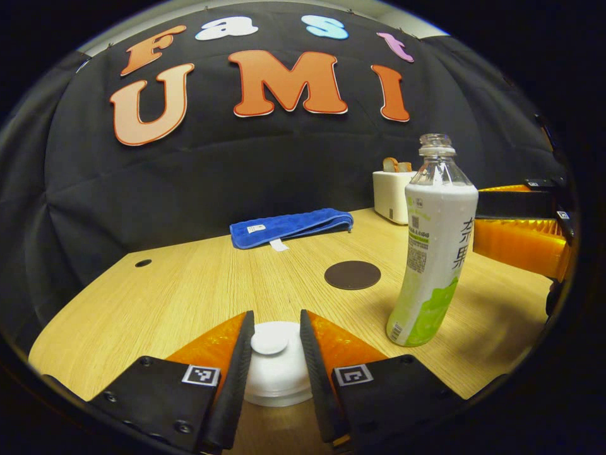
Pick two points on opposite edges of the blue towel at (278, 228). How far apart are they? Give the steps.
Physical size ≈ 36.0 cm
Edge pixels: (231, 237), (351, 216)
Size in the image = √((351 − 231)² + (237 − 216)²) = 122 px
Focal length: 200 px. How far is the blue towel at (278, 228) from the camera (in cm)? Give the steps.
Distance = focal length × physical size ÷ size in the image = 200 × 36.0 ÷ 122 = 59.0 cm
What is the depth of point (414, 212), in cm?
12.1
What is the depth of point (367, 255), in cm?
38.7
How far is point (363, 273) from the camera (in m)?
0.323
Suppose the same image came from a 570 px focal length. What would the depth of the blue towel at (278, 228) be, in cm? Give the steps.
Distance = focal length × physical size ÷ size in the image = 570 × 36.0 ÷ 122 = 168.2 cm
